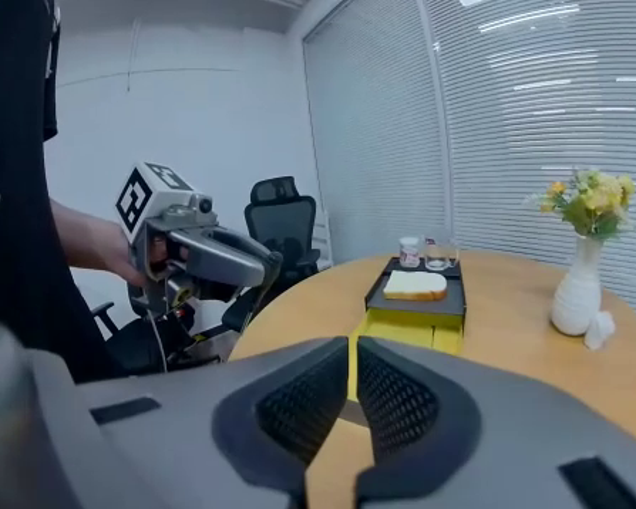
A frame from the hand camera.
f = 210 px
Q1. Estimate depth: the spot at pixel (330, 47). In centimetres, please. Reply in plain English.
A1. Measured from the camera, the spot at pixel (330, 47) is 118.1 cm away.

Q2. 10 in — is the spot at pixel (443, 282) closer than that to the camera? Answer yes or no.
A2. no

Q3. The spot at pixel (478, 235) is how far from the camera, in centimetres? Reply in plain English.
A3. The spot at pixel (478, 235) is at a depth of 79.6 cm.

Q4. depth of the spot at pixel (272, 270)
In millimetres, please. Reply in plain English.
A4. The z-distance from the camera to the spot at pixel (272, 270) is 219 mm.

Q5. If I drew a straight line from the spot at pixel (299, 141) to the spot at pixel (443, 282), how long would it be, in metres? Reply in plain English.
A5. The actual distance between the spot at pixel (299, 141) and the spot at pixel (443, 282) is close to 1.801 m.

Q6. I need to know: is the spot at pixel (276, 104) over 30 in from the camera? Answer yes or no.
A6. yes

